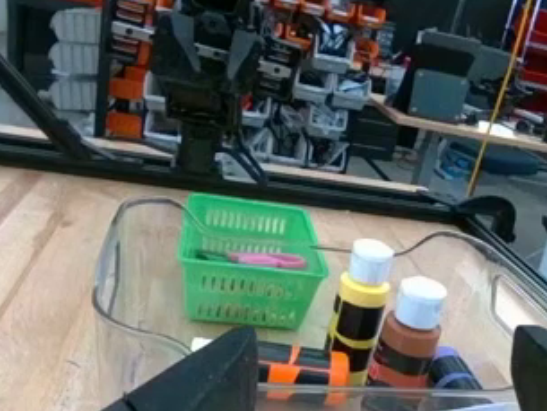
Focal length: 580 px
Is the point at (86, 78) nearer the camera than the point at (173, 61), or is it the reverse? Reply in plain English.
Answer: It looks like the point at (173, 61) is nearer.
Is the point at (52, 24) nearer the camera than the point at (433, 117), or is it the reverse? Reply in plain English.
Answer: It looks like the point at (433, 117) is nearer.
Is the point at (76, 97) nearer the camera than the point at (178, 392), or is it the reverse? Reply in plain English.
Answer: It looks like the point at (178, 392) is nearer.
